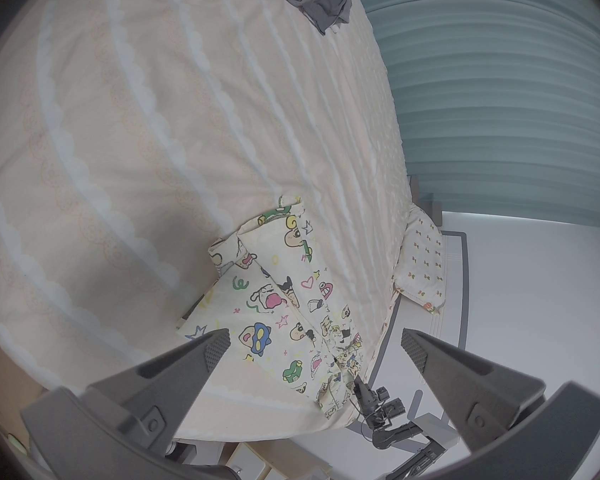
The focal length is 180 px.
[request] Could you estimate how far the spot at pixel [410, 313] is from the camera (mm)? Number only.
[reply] 937
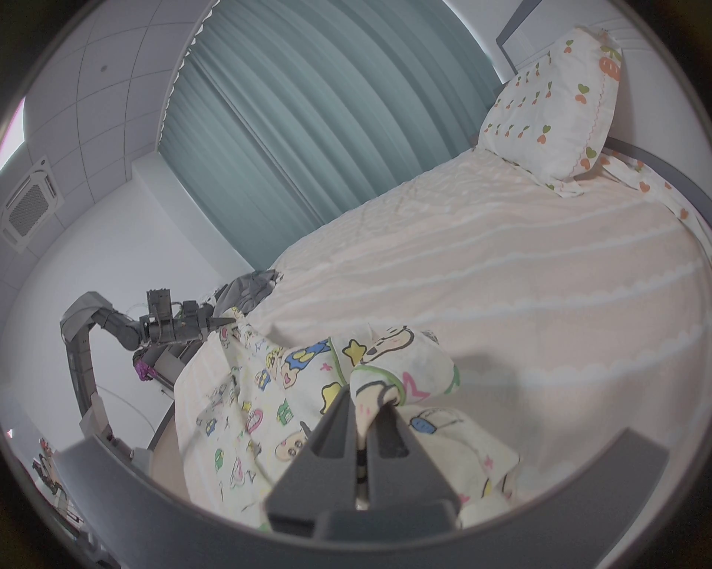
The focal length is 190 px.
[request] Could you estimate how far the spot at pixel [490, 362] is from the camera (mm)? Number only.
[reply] 144
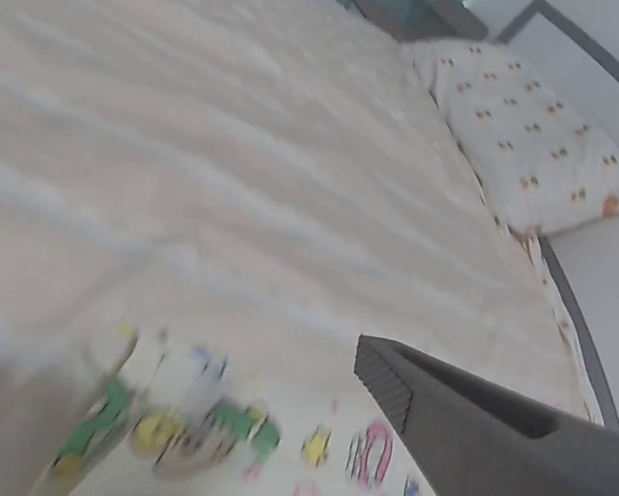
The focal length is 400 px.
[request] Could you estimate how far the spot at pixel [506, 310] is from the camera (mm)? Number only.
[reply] 613
